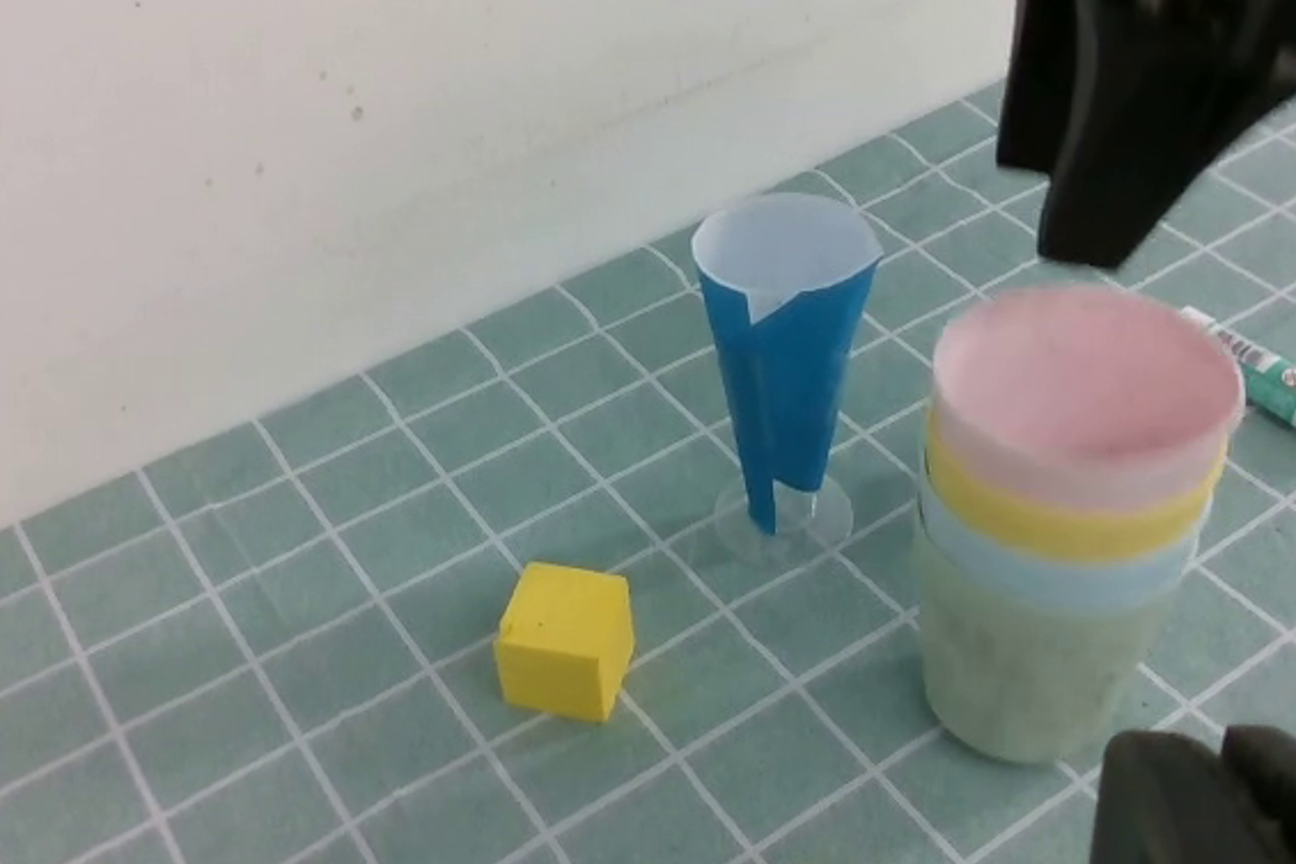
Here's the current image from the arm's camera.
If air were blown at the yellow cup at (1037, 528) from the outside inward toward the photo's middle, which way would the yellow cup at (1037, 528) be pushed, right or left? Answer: left
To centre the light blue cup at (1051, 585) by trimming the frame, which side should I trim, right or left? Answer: left
